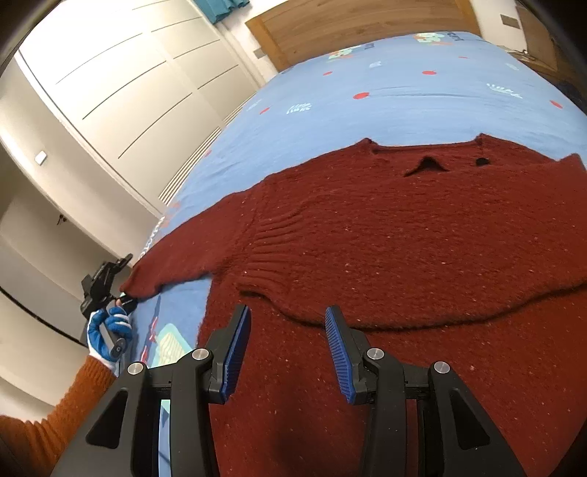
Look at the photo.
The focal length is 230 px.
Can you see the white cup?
no
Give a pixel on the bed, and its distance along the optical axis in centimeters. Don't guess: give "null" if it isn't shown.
(403, 92), 38.3 centimeters
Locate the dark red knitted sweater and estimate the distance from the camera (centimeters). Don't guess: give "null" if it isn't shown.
(403, 227), 19.4 centimeters
